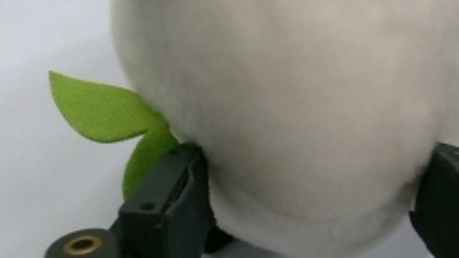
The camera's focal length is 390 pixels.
The physical length of the felt green leaf at (107, 113) comes to roughly 2.7 cm.
Looking through the camera, the felt green leaf at (107, 113) is about 9.9 cm away.
The depth of the panda plush toy is 8.8 cm.
